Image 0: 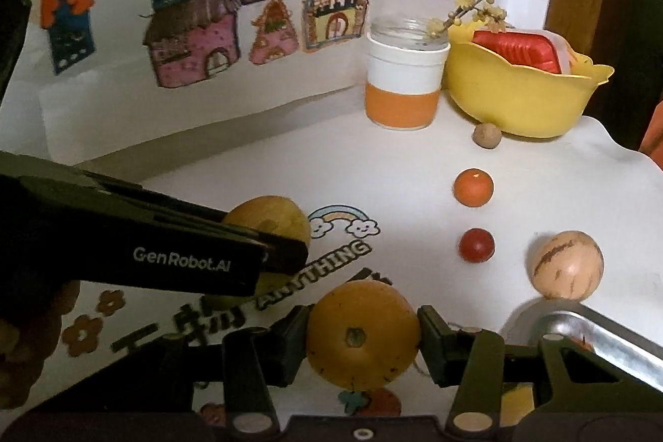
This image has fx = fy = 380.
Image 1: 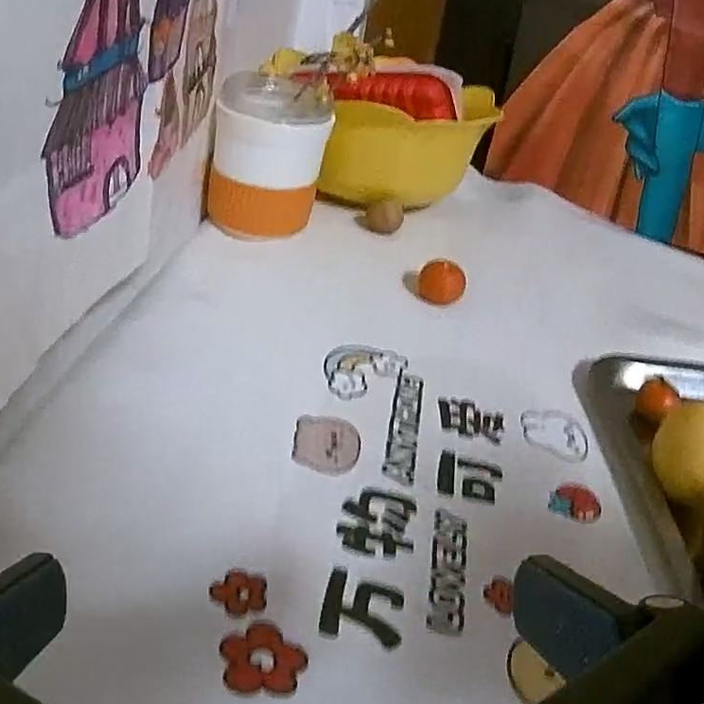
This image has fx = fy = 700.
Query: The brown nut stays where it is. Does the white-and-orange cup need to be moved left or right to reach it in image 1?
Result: right
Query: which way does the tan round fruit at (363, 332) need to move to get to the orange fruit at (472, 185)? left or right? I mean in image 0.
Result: right
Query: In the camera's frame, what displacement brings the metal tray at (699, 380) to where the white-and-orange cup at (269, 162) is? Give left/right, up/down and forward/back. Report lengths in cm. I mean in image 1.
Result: 28.9 to the left; 14.7 up; 4.2 forward
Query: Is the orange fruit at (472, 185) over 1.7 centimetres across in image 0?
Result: Yes.
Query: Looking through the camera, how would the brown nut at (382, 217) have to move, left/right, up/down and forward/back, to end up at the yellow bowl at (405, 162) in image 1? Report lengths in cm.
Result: 1.8 to the right; 4.3 up; 1.0 back
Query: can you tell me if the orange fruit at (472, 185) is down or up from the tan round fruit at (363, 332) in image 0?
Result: up
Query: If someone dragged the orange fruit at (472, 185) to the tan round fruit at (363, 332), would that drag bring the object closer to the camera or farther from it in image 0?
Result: closer
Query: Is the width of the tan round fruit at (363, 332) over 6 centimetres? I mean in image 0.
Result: No.
